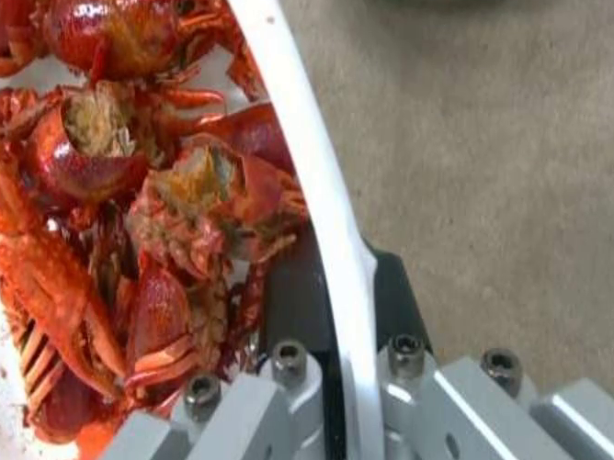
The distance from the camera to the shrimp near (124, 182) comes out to 136 mm.
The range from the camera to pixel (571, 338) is 740 mm.
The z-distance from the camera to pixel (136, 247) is 137 mm.
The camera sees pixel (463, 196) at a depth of 797 mm.
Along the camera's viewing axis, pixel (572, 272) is 734 mm out.
